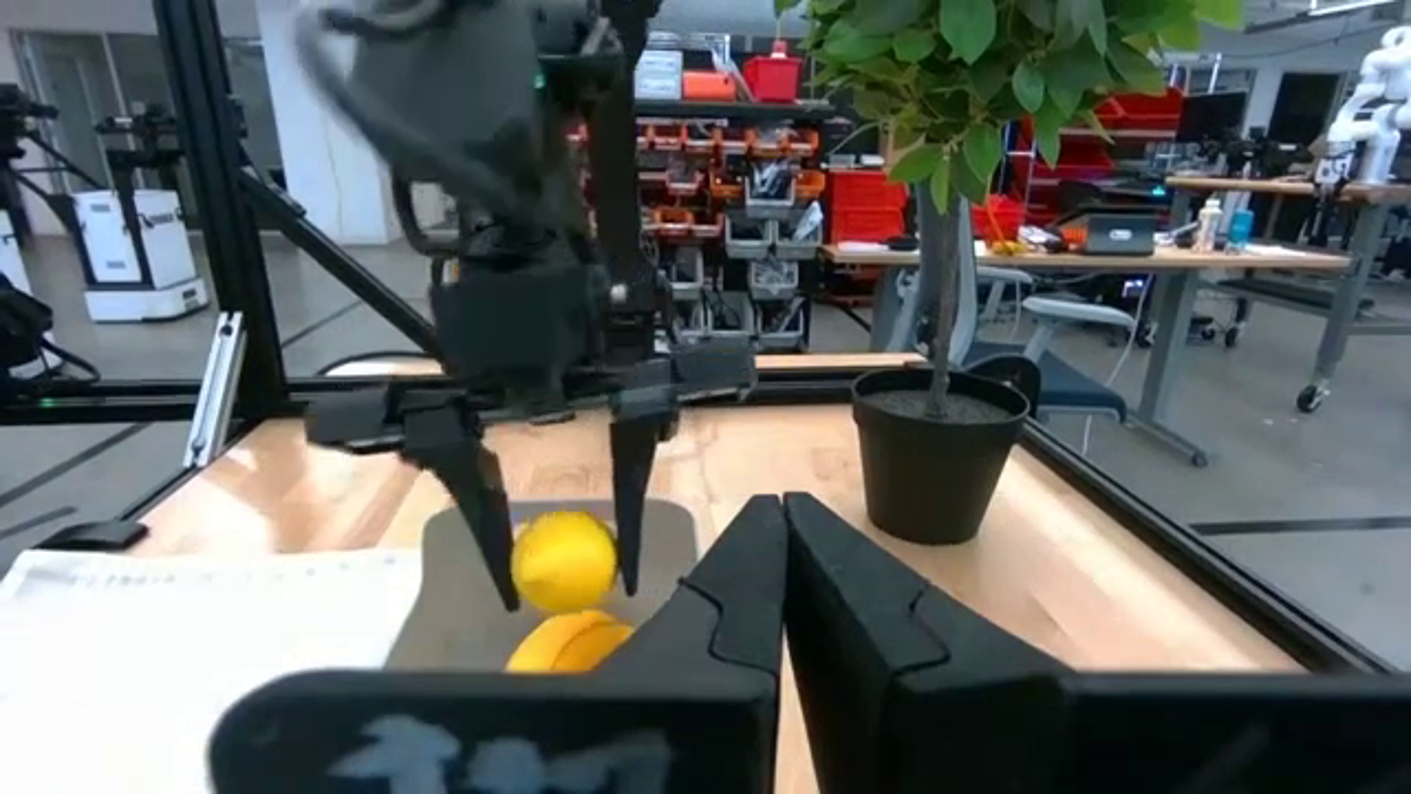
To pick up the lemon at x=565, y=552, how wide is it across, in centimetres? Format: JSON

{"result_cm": 4.1}

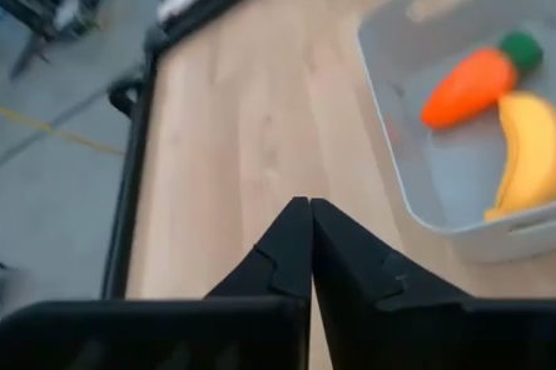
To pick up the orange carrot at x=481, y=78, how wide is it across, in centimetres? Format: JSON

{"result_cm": 3.5}

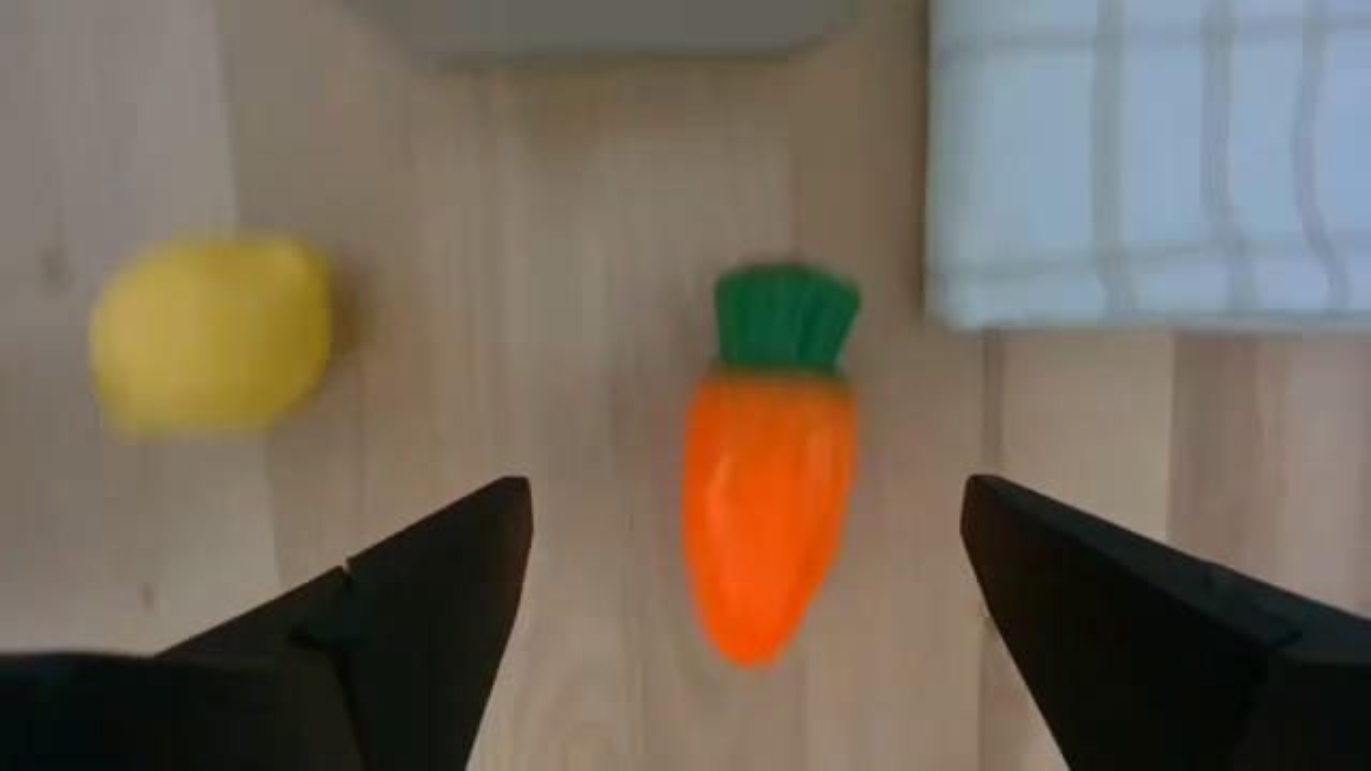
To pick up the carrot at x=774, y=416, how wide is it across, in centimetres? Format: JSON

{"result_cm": 3.5}

